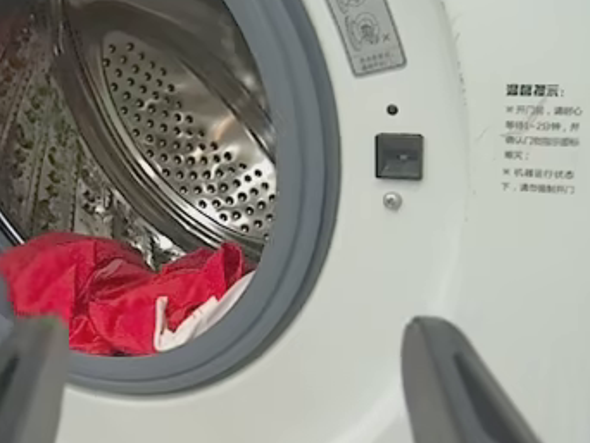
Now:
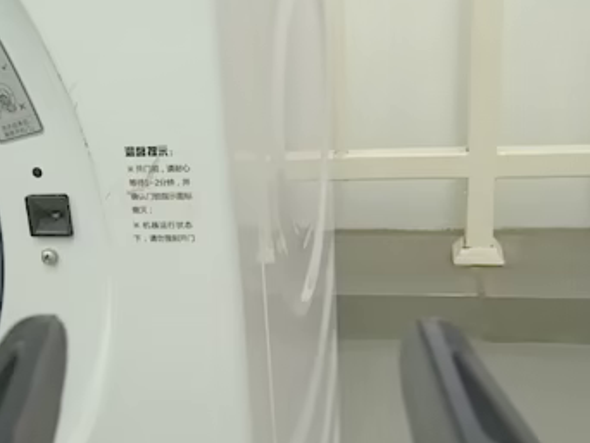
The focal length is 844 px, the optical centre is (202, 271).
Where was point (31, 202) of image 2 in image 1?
[381, 141]
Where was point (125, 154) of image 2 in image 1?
[506, 92]
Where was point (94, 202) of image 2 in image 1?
[456, 144]
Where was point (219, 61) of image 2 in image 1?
out of view
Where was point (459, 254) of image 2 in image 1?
out of view
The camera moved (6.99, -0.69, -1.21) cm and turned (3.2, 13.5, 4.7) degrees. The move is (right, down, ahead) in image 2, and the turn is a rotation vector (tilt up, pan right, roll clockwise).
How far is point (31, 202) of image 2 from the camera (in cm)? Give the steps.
Same point in image 1: (381, 141)
Lens distortion: small
With the camera's turn undone = (381, 141) rotated by (-3.2, -13.5, -4.7) degrees = (170, 185)
Parallax in x = 170 - 31 = 139 px
Pixels from centre = 170 - 202 = -32 px
Depth = (focal length × move right - pixels from centre × move ahead) / parallax = (844 × 6.99 - (-32) × (-1.21)) / 139 = (5899.56 - 38.72) / 139 = 5860.84 / 139 = 42.2 cm
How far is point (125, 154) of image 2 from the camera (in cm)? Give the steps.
Same point in image 1: (506, 92)
Lens distortion: small
With the camera's turn undone = (506, 92) rotated by (-3.2, -13.5, -4.7) degrees = (281, 134)
Parallax in x = 281 - 125 = 156 px
Pixels from centre = 281 - 202 = 79 px
Depth = (focal length × move right - pixels from centre × move ahead) / parallax = (844 × 6.99 - 79 × (-1.21)) / 156 = (5899.56 - (-95.59)) / 156 = 5995.15 / 156 = 38.4 cm
